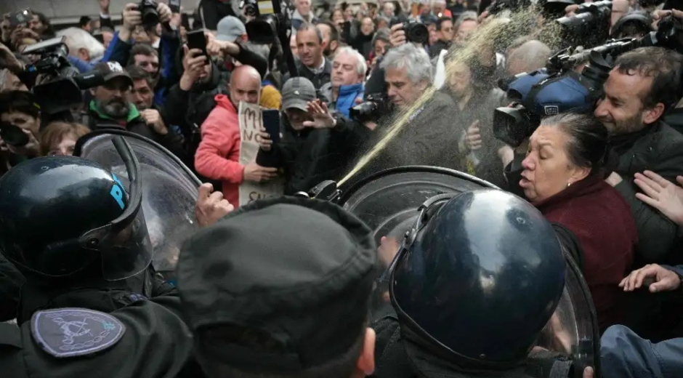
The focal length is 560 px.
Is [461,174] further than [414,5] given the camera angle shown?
No

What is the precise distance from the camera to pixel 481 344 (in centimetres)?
122

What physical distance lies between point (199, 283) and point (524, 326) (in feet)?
2.39

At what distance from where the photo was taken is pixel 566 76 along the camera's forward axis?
250 centimetres

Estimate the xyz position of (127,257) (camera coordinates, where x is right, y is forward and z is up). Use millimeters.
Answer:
(-632, 1662, -203)

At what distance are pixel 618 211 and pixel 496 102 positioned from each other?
1498 millimetres

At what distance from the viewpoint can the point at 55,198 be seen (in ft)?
4.99

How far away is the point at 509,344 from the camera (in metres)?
1.23

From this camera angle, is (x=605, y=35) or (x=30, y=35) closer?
(x=605, y=35)

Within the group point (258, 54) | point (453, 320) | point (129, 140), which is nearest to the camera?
point (453, 320)

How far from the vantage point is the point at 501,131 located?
2611 mm

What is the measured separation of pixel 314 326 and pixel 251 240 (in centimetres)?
17

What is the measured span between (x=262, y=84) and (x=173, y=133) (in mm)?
803

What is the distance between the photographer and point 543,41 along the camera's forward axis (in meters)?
3.78

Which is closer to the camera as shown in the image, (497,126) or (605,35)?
(497,126)

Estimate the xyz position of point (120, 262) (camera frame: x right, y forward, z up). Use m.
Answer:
(-0.65, 1.64, -0.22)

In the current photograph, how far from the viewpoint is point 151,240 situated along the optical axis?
2.18m

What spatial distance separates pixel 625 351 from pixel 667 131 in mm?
1225

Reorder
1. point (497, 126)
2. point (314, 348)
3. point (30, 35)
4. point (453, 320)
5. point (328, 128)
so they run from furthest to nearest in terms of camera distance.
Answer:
point (30, 35) > point (328, 128) > point (497, 126) > point (453, 320) > point (314, 348)

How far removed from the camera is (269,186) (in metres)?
3.69

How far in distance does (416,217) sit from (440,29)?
19.8 ft

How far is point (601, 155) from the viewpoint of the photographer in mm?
2107

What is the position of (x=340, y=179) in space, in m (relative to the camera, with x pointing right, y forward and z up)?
(-0.01, 3.15, 0.05)
